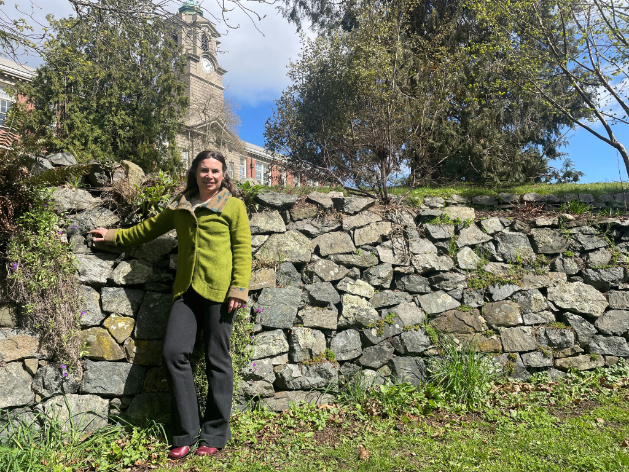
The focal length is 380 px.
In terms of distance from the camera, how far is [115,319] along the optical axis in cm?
330

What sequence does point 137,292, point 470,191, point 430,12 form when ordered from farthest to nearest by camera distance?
point 430,12 > point 470,191 > point 137,292

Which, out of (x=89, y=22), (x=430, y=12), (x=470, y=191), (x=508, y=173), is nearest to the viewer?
(x=89, y=22)

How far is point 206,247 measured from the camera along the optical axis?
3.07 m

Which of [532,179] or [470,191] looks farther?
[532,179]

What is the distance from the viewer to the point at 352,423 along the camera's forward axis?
138 inches

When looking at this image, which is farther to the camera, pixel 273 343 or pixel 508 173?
pixel 508 173

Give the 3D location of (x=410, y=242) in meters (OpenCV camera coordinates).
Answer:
(1.20, 0.08, 4.80)

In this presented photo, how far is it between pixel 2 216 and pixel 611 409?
18.8 ft

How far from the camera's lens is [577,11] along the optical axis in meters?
6.51

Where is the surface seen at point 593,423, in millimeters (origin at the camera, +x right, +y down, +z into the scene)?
(2527, 1699, 3484)

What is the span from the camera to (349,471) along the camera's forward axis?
110 inches

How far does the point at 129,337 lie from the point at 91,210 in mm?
1249

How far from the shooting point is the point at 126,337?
3303 millimetres

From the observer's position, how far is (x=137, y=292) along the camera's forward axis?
11.4 feet

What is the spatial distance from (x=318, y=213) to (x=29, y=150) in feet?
9.54

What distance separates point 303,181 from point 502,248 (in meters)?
4.01

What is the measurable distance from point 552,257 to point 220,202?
4316 mm

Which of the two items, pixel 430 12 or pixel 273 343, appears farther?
pixel 430 12

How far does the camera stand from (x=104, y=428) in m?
3.10

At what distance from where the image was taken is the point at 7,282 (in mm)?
3062

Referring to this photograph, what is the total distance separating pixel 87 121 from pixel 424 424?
7.49 meters

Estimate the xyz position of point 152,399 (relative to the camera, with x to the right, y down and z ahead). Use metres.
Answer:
(-1.39, 1.40, 3.30)
